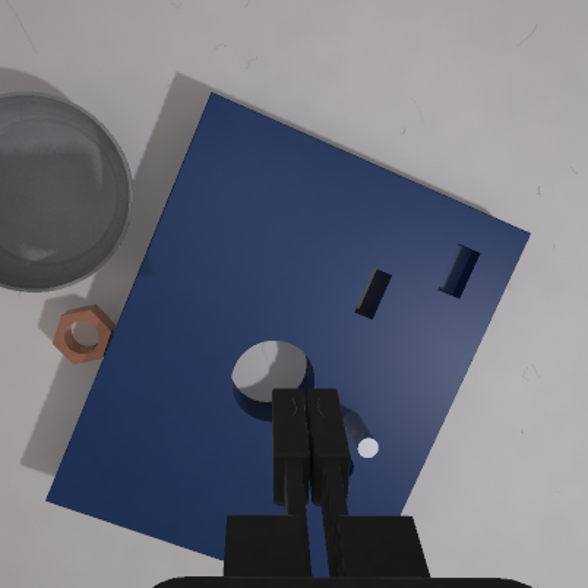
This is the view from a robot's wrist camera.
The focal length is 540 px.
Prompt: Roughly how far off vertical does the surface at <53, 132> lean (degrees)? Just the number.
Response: 90

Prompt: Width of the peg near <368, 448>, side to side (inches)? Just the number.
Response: 0.3

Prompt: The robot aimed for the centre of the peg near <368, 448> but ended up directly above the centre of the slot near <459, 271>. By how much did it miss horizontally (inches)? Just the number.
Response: 2.7

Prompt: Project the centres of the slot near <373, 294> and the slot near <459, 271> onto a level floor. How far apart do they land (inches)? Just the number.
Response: 1.3

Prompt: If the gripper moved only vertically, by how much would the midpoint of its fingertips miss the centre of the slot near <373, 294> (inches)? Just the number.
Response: 1.6

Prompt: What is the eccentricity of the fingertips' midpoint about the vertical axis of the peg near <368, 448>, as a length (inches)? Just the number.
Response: 1.8

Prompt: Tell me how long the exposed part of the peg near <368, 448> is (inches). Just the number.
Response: 0.8

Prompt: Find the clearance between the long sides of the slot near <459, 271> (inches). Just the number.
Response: 0.4

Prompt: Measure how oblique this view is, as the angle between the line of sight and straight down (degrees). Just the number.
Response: 14

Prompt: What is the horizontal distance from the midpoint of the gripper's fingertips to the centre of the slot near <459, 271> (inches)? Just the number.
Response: 2.9

